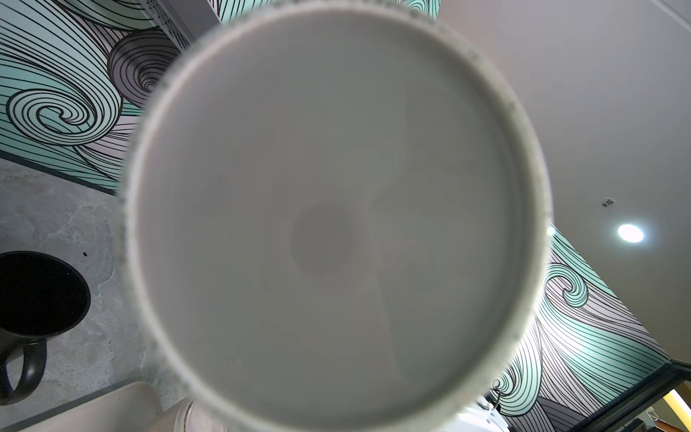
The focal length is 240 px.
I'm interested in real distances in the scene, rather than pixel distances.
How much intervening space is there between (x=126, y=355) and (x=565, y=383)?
1002 millimetres

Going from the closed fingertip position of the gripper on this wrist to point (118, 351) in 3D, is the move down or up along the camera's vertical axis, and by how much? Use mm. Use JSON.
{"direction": "down", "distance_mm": 135}

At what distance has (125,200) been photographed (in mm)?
63

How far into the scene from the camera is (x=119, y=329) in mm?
394

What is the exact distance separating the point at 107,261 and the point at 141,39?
14.26 inches

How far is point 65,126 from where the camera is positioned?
42.8 cm

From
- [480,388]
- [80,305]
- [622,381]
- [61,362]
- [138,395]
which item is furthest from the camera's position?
[622,381]

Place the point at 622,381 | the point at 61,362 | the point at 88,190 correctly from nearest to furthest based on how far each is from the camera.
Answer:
the point at 61,362 → the point at 88,190 → the point at 622,381

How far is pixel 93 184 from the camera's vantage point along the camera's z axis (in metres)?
0.519

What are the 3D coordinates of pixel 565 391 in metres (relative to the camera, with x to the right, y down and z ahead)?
(0.602, 0.420, 0.644)

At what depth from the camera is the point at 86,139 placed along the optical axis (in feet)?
1.516

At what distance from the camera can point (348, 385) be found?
0.072 m

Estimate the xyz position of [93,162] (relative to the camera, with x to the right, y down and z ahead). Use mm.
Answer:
(-510, -116, 499)

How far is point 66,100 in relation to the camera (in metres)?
0.404

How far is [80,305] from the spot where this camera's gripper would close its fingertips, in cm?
34.2

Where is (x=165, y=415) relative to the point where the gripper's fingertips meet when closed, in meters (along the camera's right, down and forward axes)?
(-0.213, 0.169, 0.200)

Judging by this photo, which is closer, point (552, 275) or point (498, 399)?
point (498, 399)

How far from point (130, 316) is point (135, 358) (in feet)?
0.230

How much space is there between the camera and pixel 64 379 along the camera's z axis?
0.300 meters

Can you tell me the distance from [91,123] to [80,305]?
0.356 meters

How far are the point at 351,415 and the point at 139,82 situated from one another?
0.600 metres

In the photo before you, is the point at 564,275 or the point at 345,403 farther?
the point at 564,275

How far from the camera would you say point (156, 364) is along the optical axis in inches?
16.34

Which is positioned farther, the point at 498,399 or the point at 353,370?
the point at 498,399

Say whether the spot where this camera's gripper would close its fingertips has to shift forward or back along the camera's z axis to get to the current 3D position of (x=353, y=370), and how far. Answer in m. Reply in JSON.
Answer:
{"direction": "back", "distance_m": 0.022}

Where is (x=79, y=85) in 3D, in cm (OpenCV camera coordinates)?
(-42.9, -21.1, 39.8)

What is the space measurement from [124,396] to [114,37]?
19.84 inches
